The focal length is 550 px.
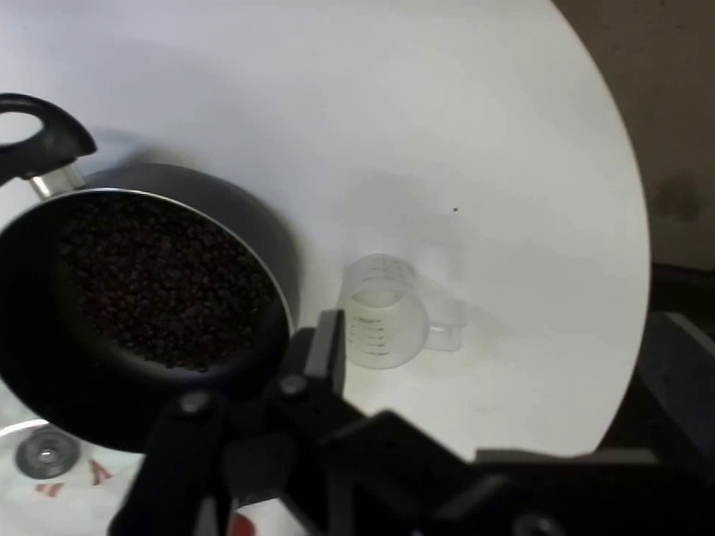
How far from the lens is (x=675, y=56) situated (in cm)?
120.6

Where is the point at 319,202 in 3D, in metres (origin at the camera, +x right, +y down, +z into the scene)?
(-0.034, -0.060, 0.502)

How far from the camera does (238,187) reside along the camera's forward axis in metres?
0.497

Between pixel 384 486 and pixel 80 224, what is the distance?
48.6 centimetres

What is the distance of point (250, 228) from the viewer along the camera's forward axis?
0.463 metres

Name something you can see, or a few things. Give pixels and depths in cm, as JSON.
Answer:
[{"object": "handle", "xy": [447, 337], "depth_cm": 56.6}]

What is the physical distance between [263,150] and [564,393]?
413 mm

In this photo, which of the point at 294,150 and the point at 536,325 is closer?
the point at 294,150

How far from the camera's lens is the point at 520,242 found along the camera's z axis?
51.8 cm

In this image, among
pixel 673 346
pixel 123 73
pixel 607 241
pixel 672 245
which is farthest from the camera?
pixel 672 245

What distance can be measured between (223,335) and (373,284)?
15.9 centimetres

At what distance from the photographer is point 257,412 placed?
11.6 centimetres

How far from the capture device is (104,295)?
1.741ft

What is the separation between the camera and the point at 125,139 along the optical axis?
48.0 cm

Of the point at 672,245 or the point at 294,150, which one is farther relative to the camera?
the point at 672,245

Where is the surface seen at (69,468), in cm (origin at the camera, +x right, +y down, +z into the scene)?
(-32.8, 23.0, 64.4)

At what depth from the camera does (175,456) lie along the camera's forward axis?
9.5 cm

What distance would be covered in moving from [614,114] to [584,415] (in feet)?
1.117
